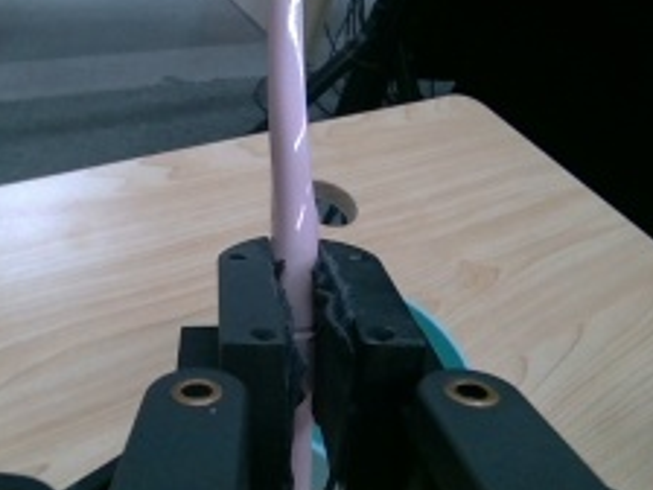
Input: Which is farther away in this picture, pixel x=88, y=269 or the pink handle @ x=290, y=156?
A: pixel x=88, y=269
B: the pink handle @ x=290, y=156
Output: A
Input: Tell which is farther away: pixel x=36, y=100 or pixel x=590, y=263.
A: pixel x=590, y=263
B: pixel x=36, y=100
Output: B
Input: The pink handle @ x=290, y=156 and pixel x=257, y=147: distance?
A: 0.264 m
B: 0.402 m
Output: B
